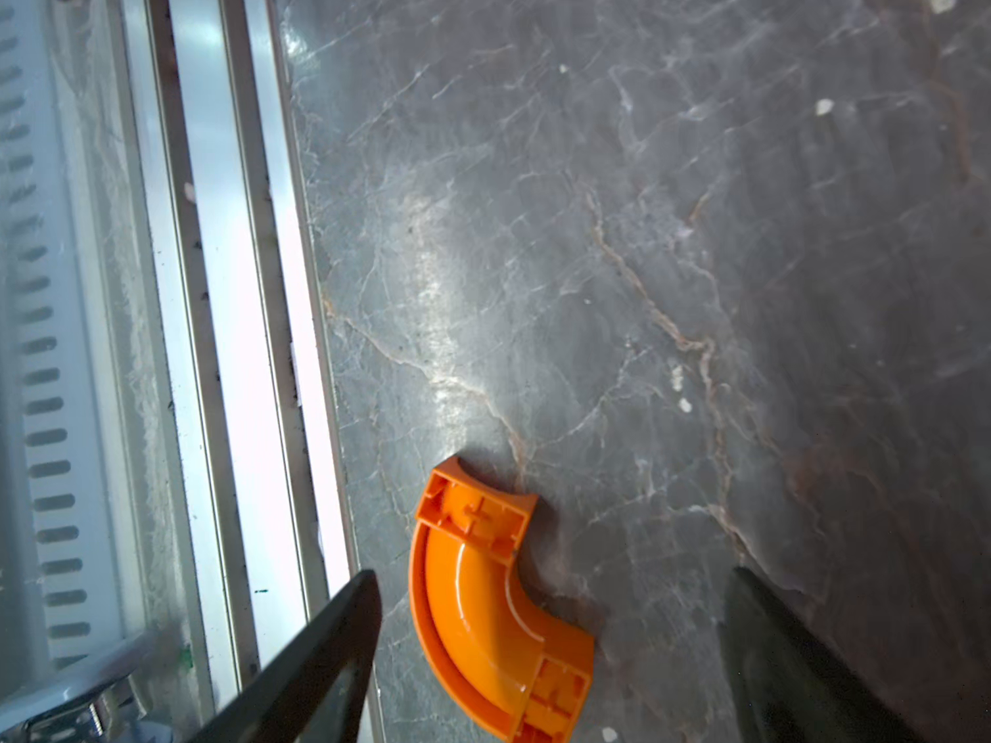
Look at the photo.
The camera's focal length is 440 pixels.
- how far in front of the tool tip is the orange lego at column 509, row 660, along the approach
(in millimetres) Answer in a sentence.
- In the pointing direction, the distance still to close between the jaws and the orange lego at column 509, row 660 is 16 millimetres.
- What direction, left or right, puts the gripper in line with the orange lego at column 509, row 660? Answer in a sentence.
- To bring the tool in line with the orange lego at column 509, row 660, nudge it left.
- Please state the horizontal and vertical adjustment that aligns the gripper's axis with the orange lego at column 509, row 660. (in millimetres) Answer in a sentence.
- The alignment correction needed for the orange lego at column 509, row 660 in the gripper's frame is 11 millimetres left and 48 millimetres down.
